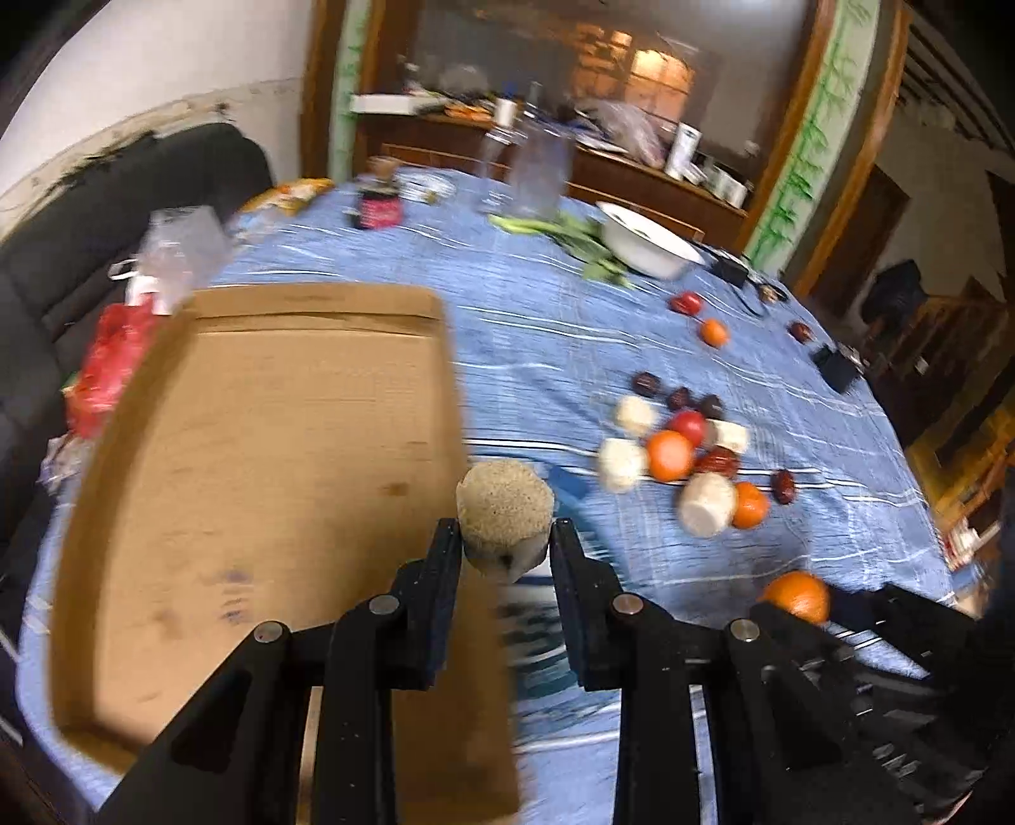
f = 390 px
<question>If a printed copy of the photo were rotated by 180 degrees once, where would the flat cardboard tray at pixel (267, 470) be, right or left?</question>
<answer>right</answer>
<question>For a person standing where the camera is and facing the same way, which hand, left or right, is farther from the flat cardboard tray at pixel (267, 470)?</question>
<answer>right</answer>
